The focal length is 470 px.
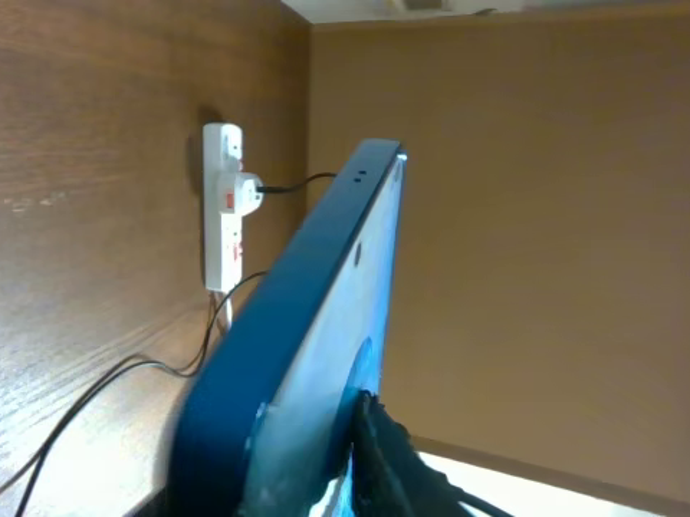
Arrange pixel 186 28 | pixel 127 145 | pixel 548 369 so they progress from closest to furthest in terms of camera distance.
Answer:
pixel 127 145 < pixel 186 28 < pixel 548 369

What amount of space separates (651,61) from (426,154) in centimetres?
36.3

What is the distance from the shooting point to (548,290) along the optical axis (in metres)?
0.872

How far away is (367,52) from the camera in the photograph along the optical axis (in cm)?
87.0

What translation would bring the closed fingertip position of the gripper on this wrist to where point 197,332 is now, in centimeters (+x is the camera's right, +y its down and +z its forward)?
(-17.7, 5.9, 47.9)

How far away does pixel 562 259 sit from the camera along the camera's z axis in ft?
2.796

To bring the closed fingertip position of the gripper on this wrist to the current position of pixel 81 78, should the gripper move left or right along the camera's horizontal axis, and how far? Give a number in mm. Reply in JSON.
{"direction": "left", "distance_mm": 201}

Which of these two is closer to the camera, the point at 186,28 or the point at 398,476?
the point at 398,476

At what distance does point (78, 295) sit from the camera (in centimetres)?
37.0

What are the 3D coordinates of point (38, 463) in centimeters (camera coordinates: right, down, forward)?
(-24.2, 16.2, 34.4)

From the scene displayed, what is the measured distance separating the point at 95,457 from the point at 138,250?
0.196 m

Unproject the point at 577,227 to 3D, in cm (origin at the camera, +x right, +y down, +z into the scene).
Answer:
(39.6, -5.3, 83.5)

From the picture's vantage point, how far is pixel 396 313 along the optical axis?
37.97 inches

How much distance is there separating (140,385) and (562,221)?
2.369 feet

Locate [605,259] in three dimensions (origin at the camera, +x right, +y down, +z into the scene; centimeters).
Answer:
(44.3, 0.2, 83.4)

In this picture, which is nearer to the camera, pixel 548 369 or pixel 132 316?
pixel 132 316

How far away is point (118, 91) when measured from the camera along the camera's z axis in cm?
39.4

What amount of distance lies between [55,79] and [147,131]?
0.371 ft

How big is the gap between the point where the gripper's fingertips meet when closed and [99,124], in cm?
37.4

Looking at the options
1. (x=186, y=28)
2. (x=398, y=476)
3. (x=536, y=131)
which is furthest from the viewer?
(x=536, y=131)

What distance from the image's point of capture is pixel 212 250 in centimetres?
57.0

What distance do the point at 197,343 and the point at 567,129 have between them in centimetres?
68.0

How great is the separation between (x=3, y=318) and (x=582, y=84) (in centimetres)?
85.1

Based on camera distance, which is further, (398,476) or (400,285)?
(400,285)

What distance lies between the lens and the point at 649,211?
2.627 ft

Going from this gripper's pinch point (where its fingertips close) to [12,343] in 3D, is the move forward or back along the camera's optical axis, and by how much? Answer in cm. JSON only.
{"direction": "forward", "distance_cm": 21.8}

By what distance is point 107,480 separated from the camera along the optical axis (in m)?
0.427
